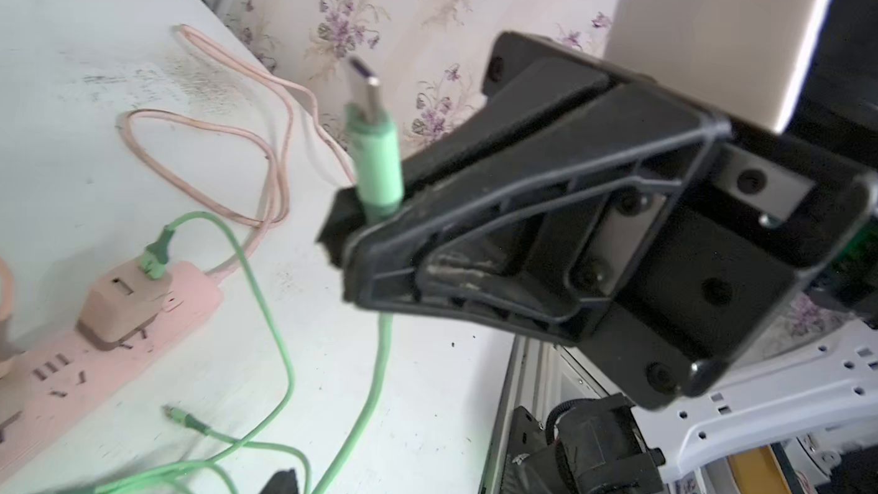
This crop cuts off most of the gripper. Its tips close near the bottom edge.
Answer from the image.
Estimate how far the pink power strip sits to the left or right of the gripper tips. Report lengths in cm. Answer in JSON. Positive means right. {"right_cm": -20}
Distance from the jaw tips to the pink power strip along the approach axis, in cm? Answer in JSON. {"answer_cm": 12}
